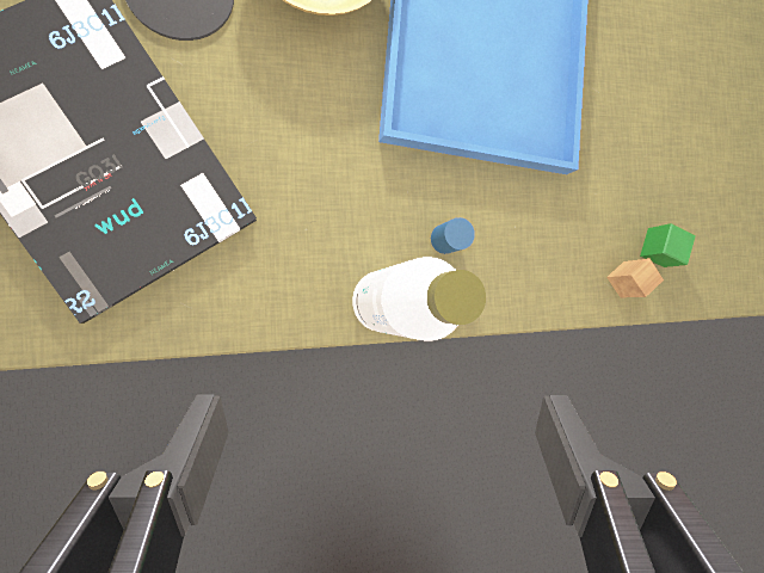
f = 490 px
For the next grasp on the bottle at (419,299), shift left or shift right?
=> Right.
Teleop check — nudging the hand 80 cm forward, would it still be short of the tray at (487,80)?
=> No.
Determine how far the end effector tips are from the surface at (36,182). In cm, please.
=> Approximately 33.8 cm.
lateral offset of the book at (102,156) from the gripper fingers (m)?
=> Left by 0.210 m.
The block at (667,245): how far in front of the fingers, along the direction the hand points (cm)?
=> Approximately 30.2 cm.
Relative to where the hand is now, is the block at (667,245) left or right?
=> Right.
